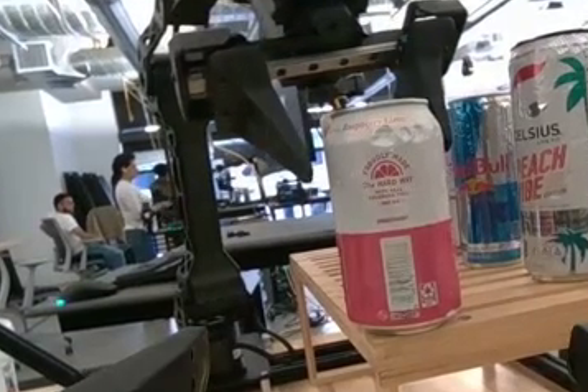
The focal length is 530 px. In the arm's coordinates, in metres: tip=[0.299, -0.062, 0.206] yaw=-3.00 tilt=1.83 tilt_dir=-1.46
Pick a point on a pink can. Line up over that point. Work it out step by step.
Pink can: at (391, 213)
Going straight down, the gripper lands: below the image
Offset right in the image ≈ 0.014 m
Offset up in the image ≈ 0.165 m
Image right, in the arm's axes = (cos(yaw), sin(yaw)) = (cos(-3.00), sin(-3.00)) = (-0.990, -0.141)
Image up, in the arm's axes = (-sin(yaw), cos(yaw)) = (0.141, -0.990)
Move = offset right × image right + offset up × image up = 0.014 × (-0.990, -0.141) + 0.165 × (0.141, -0.990) = (0.009, -0.165) m
New position = tip + move = (0.299, -0.062) + (0.009, -0.165) = (0.308, -0.227) m
Distance to move = √(0.009² + (-0.165)²) = 0.165 m
Lined up before moving (within 0.02 m)? 0.165 ≥ 0.02, so no
